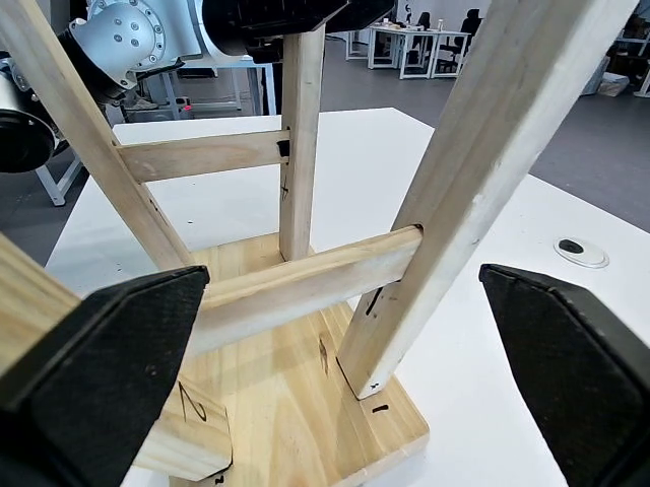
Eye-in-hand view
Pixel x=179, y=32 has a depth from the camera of 9.6 inches.
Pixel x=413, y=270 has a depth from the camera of 5.8 inches.
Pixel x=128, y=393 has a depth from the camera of 2.5 inches.
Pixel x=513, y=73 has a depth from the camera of 3.7 inches.
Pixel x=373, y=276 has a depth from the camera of 5.6 inches.
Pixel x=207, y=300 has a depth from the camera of 4.2 inches.
